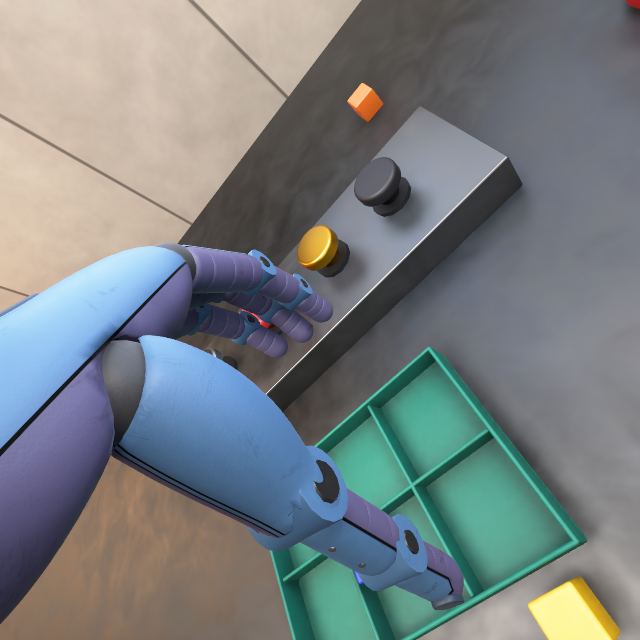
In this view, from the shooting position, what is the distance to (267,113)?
142.4cm

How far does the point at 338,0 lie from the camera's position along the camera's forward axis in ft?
4.181

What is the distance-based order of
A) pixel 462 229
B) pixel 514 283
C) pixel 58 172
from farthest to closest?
pixel 58 172, pixel 462 229, pixel 514 283

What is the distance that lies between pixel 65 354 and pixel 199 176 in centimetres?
156.6

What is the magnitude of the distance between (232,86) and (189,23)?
7.98 inches

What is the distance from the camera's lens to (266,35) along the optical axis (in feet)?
4.157

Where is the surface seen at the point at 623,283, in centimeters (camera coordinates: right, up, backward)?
(19.9, 2.4, -26.1)

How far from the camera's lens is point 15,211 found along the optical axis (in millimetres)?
1342

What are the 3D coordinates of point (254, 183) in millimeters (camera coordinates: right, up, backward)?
(-107, 223, -650)

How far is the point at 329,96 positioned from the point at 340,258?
0.338 metres

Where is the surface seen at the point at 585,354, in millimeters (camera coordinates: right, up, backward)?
(175, -23, -261)

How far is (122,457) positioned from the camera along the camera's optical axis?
8.2 cm

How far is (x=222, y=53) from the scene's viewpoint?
1.257 meters

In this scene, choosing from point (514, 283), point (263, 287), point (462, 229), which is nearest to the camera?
point (263, 287)

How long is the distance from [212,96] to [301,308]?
138.1 centimetres

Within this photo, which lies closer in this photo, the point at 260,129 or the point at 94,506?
the point at 94,506

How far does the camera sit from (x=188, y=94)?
1.297m

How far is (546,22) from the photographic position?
14.64 inches

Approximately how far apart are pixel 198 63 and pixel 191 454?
148.0 centimetres

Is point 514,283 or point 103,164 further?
point 103,164

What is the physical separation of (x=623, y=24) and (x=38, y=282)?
5.910ft

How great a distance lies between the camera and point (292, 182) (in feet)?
1.883

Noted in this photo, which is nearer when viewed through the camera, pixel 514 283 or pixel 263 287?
pixel 263 287
